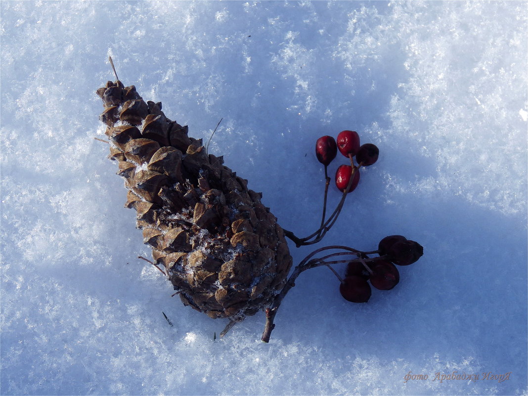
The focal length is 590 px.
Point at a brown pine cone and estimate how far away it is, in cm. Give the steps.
Position in the image: (194, 210)
Edges: (106, 86), (264, 308)
Size in the image = √((264 − 106)² + (308 − 86)²) = 272 px
Physical size ≈ 9.1 cm
Depth = focal length × physical size ÷ size in the image = 590 × 9.1 ÷ 272 = 19.7 cm
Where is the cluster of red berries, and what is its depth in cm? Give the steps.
Position in the image: (378, 268)
Edges: (341, 295), (417, 242)
Size in the image = √((417 − 341)² + (295 − 242)²) = 93 px
Physical size ≈ 3.6 cm
Depth = focal length × physical size ÷ size in the image = 590 × 3.6 ÷ 93 = 22.8 cm
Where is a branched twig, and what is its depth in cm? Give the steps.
Position in the image: (296, 272)
Edges: (261, 339), (346, 246)
Size in the image = √((346 − 261)² + (339 − 246)²) = 126 px
Physical size ≈ 4.8 cm
Depth = focal length × physical size ÷ size in the image = 590 × 4.8 ÷ 126 = 22.5 cm
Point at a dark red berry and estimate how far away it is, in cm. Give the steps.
Position in the image: (405, 252)
Edges: (388, 255), (423, 249)
Size in the image = √((423 − 388)² + (255 − 249)²) = 36 px
Physical size ≈ 1.3 cm
Depth = focal length × physical size ÷ size in the image = 590 × 1.3 ÷ 36 = 21.3 cm
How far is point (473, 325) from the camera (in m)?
0.239
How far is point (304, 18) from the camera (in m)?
0.255
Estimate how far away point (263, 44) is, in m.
0.253
